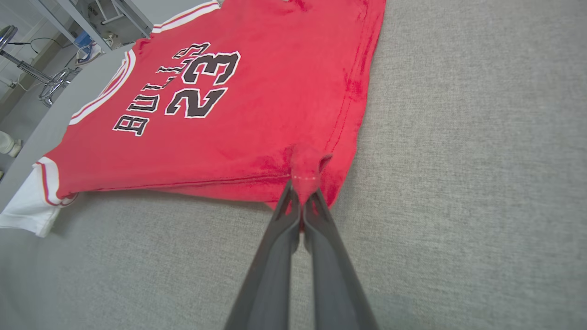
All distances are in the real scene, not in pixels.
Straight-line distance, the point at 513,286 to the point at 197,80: 30.2 centimetres.
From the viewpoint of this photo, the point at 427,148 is 14.6 centimetres away.
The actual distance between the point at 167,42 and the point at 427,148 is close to 39.0 centimetres.
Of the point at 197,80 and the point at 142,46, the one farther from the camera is the point at 142,46.
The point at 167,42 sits 34.6 centimetres from the camera.
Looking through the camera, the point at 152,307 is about 17.5 centimetres away.
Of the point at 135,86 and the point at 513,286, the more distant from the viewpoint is the point at 135,86.
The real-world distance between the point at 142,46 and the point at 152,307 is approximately 40.3 centimetres.
